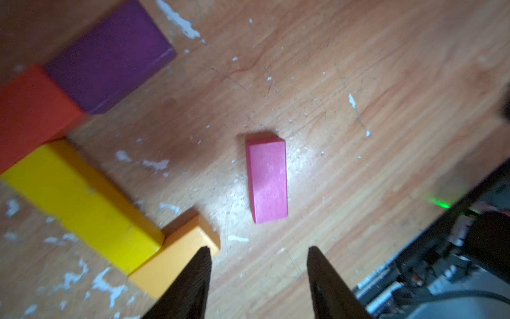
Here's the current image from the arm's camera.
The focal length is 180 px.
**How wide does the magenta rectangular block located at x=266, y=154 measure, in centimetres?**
2.8

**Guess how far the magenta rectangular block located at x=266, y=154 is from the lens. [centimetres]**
12.6

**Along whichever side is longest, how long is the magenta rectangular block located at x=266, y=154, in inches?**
2.4

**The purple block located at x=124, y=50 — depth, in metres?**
0.099

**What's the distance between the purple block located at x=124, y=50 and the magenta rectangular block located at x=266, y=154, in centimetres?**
10.1

